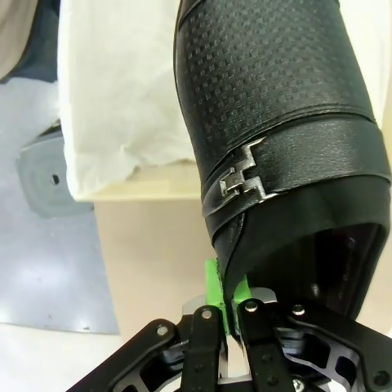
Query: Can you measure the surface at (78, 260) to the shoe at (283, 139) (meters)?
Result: I get 1.555 meters.
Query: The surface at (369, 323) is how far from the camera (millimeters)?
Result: Somewhere near 533 millimeters.
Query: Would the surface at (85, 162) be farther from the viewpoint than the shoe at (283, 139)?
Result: yes
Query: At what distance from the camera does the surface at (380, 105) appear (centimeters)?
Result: 35.6 centimeters or so.
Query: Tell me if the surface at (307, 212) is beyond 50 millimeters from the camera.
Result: yes
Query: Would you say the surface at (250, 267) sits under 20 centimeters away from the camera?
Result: yes
